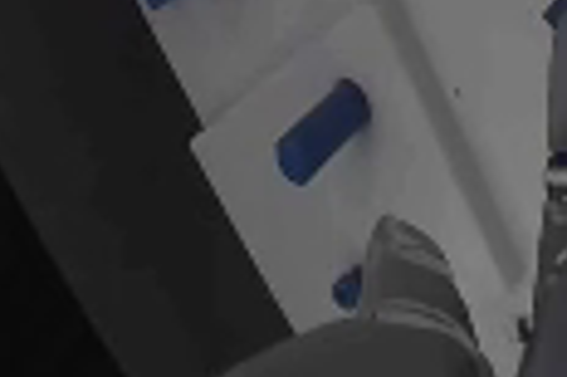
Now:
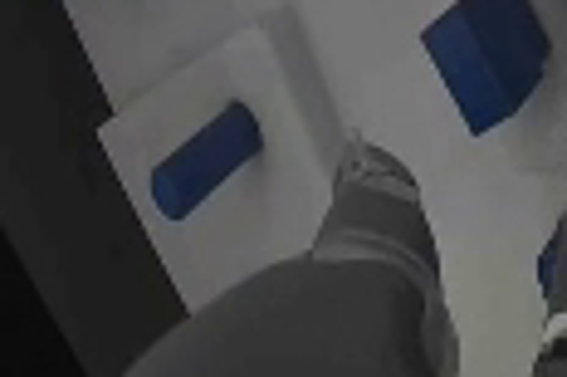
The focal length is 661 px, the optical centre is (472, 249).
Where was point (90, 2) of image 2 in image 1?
[180, 24]
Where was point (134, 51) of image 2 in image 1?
[230, 60]
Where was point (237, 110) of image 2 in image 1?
[345, 86]
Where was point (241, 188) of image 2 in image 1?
[353, 155]
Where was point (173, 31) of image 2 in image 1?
[273, 33]
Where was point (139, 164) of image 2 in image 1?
[238, 165]
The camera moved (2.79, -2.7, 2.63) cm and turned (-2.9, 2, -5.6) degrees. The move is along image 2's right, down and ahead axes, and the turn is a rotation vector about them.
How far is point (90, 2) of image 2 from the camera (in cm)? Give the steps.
In image 1: (180, 24)
Lens distortion: too large to triangulate
Depth: about 24.2 cm
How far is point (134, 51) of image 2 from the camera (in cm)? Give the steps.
In image 1: (230, 60)
Lens distortion: too large to triangulate
Depth: about 24.1 cm
